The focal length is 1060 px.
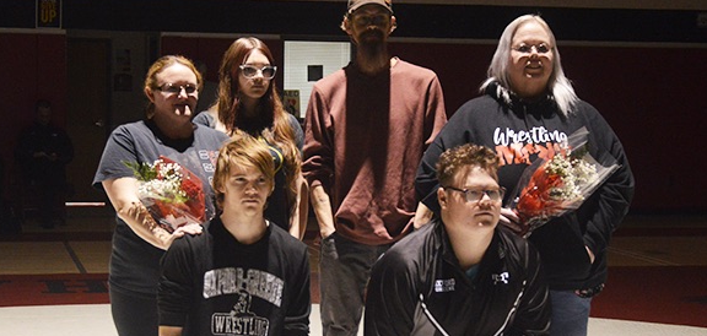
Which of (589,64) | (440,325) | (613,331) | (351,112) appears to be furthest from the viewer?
(589,64)

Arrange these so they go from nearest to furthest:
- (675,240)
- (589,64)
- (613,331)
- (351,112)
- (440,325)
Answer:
(440,325), (351,112), (613,331), (675,240), (589,64)

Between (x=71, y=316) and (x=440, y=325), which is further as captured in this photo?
(x=71, y=316)

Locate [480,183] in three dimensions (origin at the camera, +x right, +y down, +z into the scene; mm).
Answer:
(365, 44, 3062)

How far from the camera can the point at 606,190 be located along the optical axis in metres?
3.47

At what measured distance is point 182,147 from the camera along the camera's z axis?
11.9 feet

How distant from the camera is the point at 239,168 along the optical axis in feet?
10.7

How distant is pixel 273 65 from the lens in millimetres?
3928

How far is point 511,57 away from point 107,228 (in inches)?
360

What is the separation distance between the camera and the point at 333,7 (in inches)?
522

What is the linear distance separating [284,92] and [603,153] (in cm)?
1034

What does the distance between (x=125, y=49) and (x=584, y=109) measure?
445 inches

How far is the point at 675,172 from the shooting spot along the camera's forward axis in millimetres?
14466

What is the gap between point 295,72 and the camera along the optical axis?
13.5m

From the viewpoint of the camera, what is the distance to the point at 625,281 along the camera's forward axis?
8869 mm

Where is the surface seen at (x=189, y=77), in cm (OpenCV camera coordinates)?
(-56, -31, 361)

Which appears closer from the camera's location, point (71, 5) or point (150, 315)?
point (150, 315)

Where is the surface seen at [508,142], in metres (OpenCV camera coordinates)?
(0.49, -0.08, 3.38)

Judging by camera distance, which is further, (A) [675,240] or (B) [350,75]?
(A) [675,240]

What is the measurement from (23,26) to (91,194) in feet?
8.83

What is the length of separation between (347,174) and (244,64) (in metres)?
0.56

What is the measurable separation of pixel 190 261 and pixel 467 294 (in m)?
0.86

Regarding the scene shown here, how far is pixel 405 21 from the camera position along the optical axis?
1339cm
